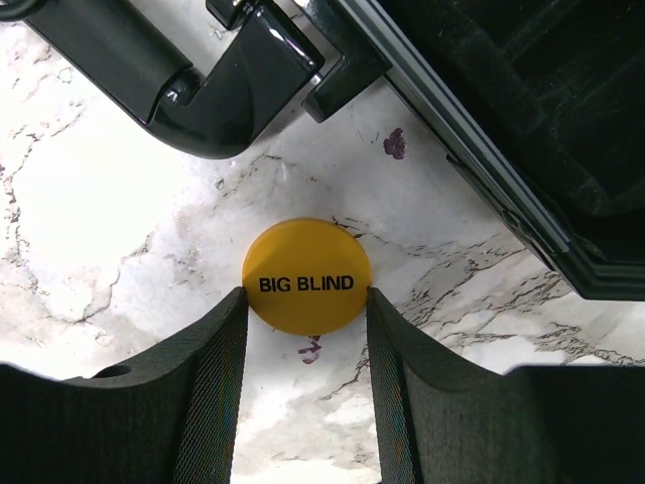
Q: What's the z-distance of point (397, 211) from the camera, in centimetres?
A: 13.8 centimetres
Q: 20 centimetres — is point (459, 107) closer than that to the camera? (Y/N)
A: Y
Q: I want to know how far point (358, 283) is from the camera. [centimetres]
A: 14.3 centimetres
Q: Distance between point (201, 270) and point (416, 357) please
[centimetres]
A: 9.4 centimetres
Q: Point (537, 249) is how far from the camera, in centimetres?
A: 10.6 centimetres
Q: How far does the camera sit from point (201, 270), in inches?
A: 5.8 inches
